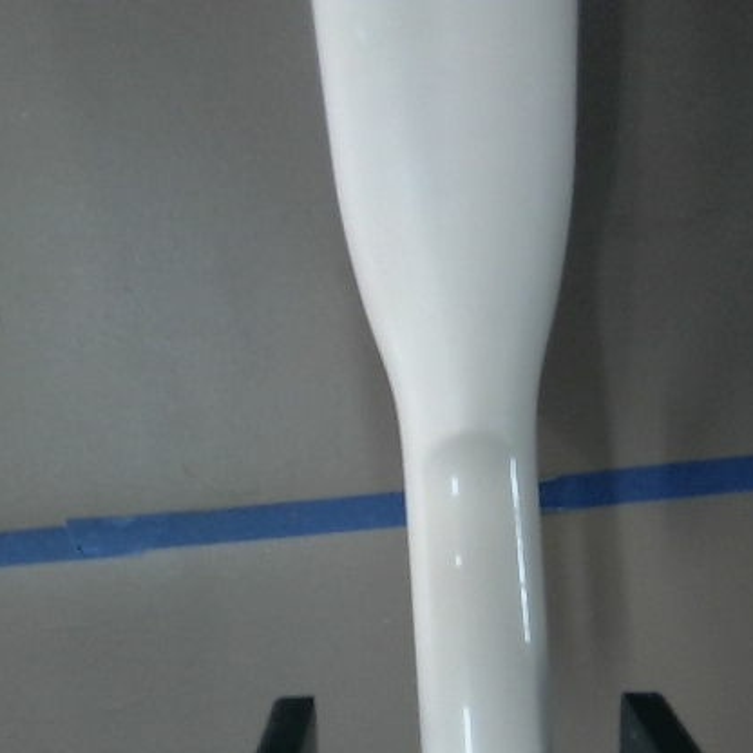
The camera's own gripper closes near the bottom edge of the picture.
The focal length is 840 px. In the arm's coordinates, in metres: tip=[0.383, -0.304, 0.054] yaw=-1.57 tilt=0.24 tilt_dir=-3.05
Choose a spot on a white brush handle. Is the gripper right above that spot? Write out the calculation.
White brush handle: at (447, 91)
Going straight down, the gripper lands at: (469, 743)
Error right in the picture ≈ -0.005 m
Error up in the picture ≈ 0.115 m
Picture right, in the arm's axes = (cos(yaw), sin(yaw)) = (cos(-1.57), sin(-1.57)) = (0.001, -1.000)
Picture up, in the arm's axes = (-sin(yaw), cos(yaw)) = (1.000, 0.001)
Move = error right * picture right + error up * picture up = -0.005 * (0.001, -1.000) + 0.115 * (1.000, 0.001) = (0.115, 0.005) m
Target = tip + move = (0.383, -0.304) + (0.115, 0.005) = (0.498, -0.299) m
Length of the move = sqrt(0.115^2 + 0.005^2) = 0.115 m
Lined up (within 0.02 m)? 0.115 >= 0.02, so no
